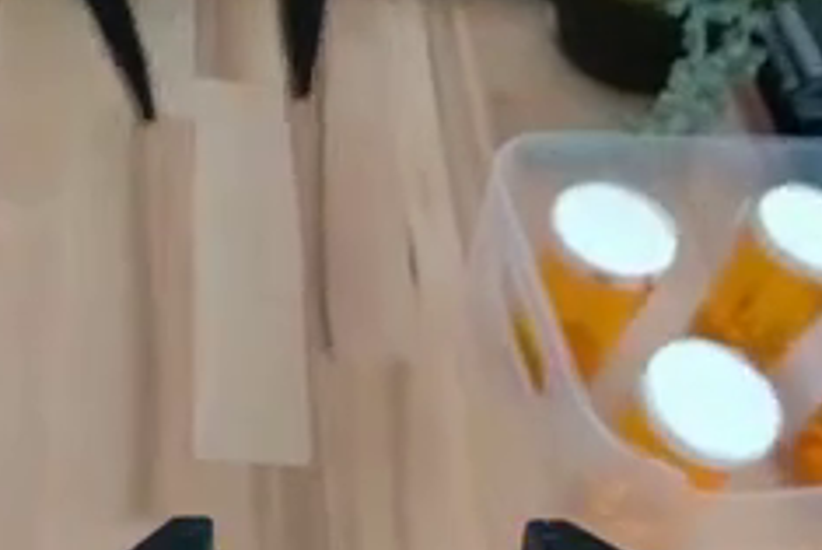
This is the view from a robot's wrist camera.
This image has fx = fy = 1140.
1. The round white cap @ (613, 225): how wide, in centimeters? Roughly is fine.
My estimate is 5 cm.
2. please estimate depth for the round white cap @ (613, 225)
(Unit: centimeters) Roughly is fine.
Roughly 40 cm from the viewpoint.
